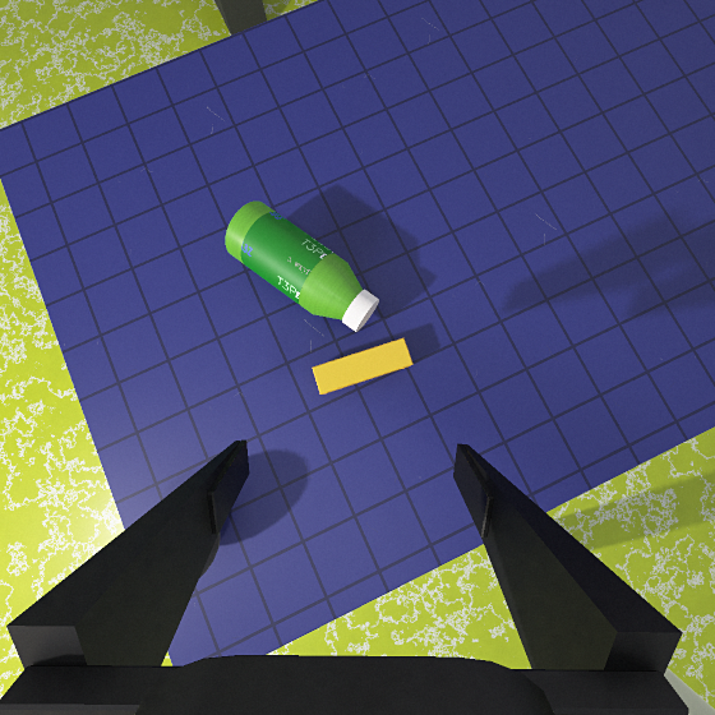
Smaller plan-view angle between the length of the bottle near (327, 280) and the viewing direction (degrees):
51°
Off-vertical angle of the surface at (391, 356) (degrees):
90°
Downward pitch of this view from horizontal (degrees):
83°
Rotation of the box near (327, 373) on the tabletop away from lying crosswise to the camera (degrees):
18°
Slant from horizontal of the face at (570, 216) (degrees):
0°
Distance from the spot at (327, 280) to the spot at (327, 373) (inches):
2.7 inches
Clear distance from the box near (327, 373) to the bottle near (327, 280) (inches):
0.6 inches
